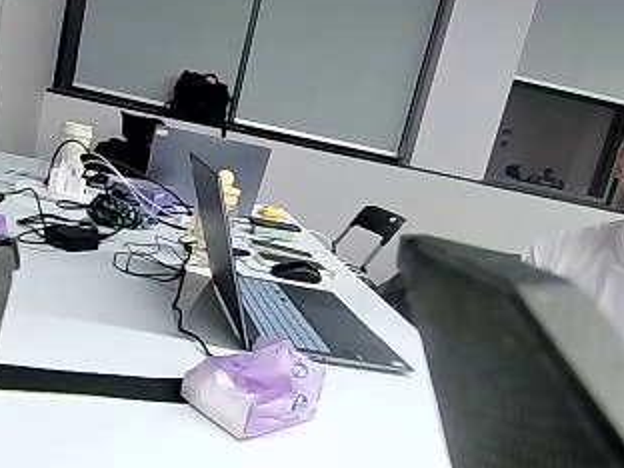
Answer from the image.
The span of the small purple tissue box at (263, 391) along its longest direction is 13.4 centimeters.
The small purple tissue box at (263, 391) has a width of 7.7 centimeters.
